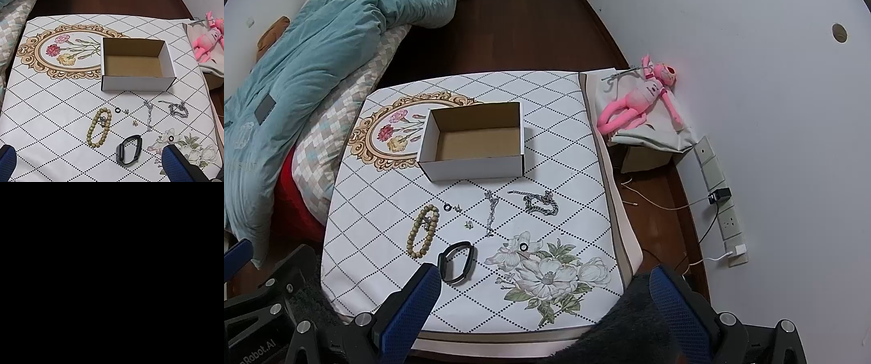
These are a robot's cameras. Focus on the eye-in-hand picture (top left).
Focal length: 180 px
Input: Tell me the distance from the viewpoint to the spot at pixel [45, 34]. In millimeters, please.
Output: 521 mm
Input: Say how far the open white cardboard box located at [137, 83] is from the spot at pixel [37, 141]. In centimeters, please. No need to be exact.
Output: 27 cm
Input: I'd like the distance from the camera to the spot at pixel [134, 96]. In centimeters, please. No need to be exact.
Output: 45 cm
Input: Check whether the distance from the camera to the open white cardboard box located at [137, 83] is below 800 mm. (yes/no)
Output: Yes
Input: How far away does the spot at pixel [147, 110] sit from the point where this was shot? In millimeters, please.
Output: 434 mm
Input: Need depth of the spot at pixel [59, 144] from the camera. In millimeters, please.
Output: 373 mm
